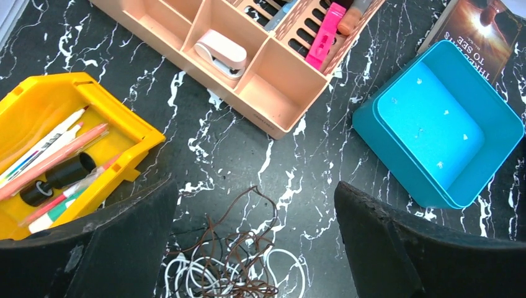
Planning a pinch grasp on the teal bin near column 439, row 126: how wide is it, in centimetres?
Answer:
19.5
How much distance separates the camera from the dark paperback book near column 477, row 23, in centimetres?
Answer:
47.1
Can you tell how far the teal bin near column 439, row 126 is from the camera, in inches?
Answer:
16.7
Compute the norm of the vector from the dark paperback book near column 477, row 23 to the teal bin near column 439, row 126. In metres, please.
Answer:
0.218
